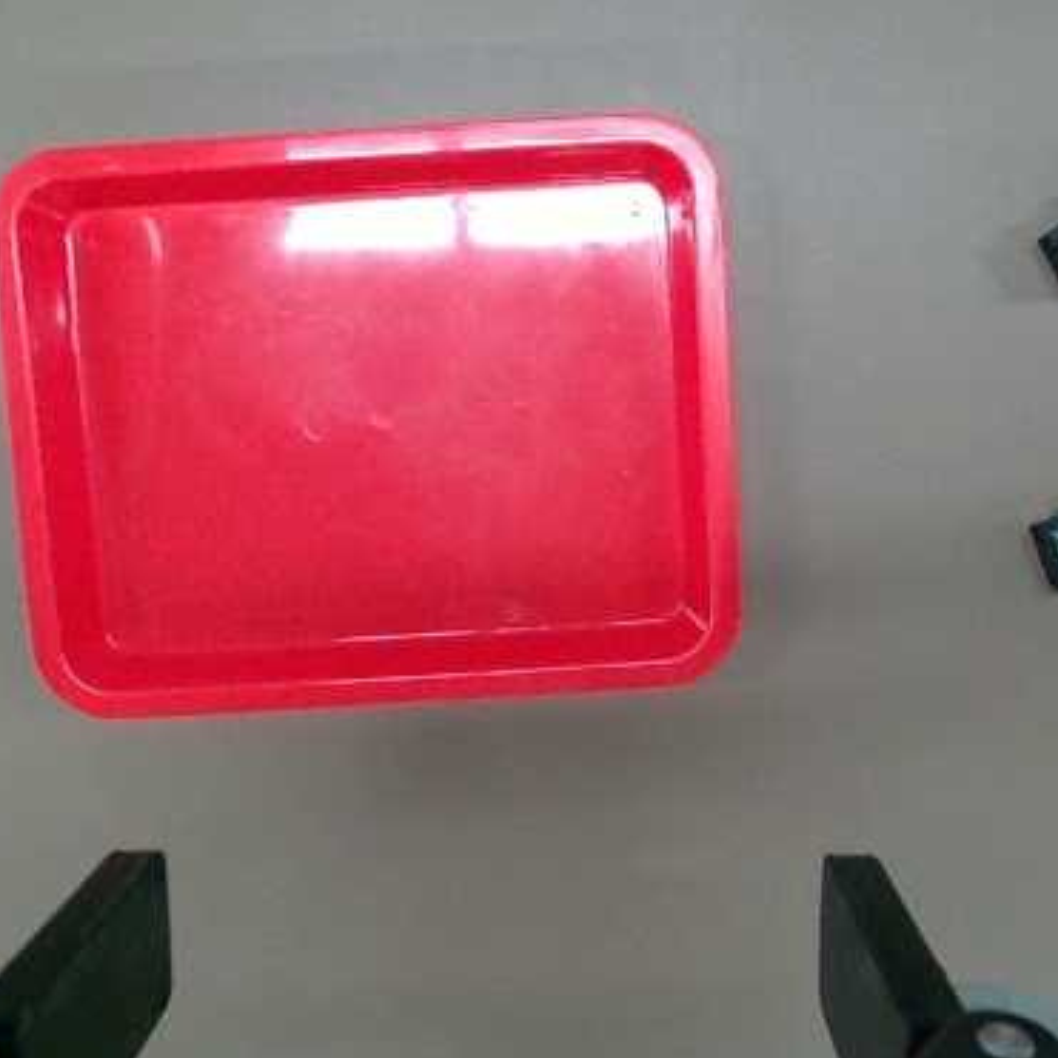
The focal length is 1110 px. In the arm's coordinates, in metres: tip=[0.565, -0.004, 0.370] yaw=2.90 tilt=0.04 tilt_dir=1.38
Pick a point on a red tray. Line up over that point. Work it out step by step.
Red tray: pixel (49, 452)
Spot straight below the gripper: (546, 491)
Gap right in the picture ≈ -0.231 m
Gap up in the picture ≈ 0.026 m
Picture right, in the arm's axes = (cos(yaw), sin(yaw)) = (cos(2.90), sin(2.90)) = (-0.971, 0.239)
Picture up, in the arm's axes = (-sin(yaw), cos(yaw)) = (-0.239, -0.971)
Move = gap right * picture right + gap up * picture up = -0.231 * (-0.971, 0.239) + 0.026 * (-0.239, -0.971) = (0.218, -0.080) m
New position = tip + move = (0.565, -0.004) + (0.218, -0.080) = (0.783, -0.084) m
Length of the move = sqrt(0.218^2 + (-0.080)^2) = 0.232 m
Lined up already (within 0.02 m)? 0.232 >= 0.02, so no
